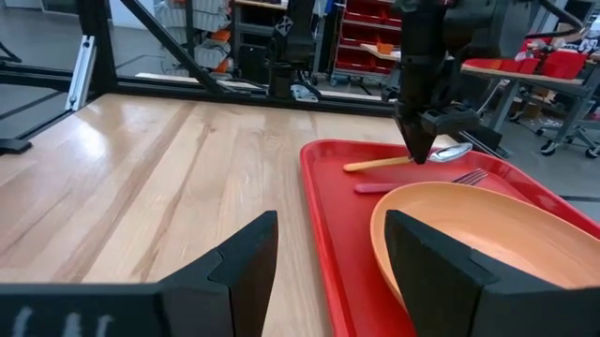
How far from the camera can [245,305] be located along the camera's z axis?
0.217 ft

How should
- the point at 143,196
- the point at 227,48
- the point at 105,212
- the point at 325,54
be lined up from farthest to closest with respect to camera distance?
the point at 325,54, the point at 227,48, the point at 143,196, the point at 105,212

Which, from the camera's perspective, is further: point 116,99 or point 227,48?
point 227,48

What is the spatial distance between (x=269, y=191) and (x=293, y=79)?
0.362 metres

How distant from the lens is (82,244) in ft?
0.861

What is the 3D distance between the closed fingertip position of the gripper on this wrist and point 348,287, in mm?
173

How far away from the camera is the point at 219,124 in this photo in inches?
21.14

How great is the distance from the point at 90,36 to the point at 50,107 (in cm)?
14.8

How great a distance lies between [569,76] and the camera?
2408 millimetres

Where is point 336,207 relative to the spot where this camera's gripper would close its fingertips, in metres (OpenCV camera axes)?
(0.031, 0.027, 0.251)

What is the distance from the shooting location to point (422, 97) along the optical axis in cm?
38.1

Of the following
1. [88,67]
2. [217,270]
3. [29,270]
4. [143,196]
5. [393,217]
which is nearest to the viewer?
[217,270]

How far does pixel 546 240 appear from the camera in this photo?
12.84 inches

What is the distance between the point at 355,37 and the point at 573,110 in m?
2.310

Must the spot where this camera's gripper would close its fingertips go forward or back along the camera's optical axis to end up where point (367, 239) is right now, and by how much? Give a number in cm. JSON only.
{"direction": "forward", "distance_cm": 20.9}

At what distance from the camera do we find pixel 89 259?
0.820ft

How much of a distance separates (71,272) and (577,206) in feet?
9.472

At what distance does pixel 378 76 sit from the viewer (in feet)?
12.343

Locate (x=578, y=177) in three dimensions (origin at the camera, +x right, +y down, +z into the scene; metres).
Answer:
(2.399, 0.070, 2.587)

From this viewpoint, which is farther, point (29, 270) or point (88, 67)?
point (88, 67)

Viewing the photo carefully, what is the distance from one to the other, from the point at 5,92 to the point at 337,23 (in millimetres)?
3524

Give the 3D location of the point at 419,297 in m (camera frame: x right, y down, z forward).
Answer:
(0.032, 0.034, 0.081)

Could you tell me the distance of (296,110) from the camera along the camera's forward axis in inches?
25.52

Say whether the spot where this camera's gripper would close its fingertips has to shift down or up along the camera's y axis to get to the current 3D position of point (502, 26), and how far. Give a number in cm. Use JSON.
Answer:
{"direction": "up", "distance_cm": 15.3}

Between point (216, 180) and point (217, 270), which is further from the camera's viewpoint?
point (216, 180)

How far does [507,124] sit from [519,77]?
149.9 cm

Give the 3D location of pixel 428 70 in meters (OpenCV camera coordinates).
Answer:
(0.154, -0.119, 0.363)
